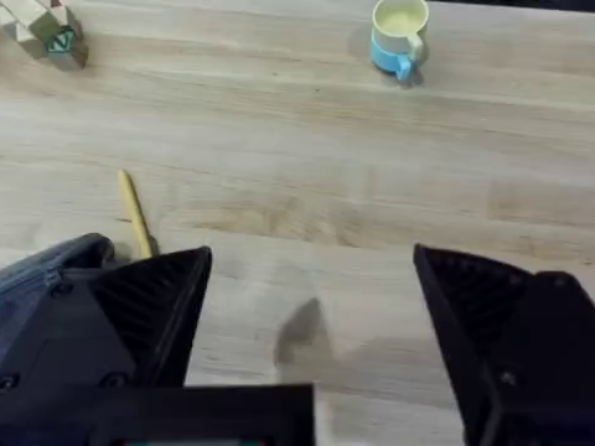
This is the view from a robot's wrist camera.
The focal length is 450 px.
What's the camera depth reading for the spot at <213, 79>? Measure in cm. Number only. 52.2
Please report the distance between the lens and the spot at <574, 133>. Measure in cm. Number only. 47.4
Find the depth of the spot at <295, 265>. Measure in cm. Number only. 44.9
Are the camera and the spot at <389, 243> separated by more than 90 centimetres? no
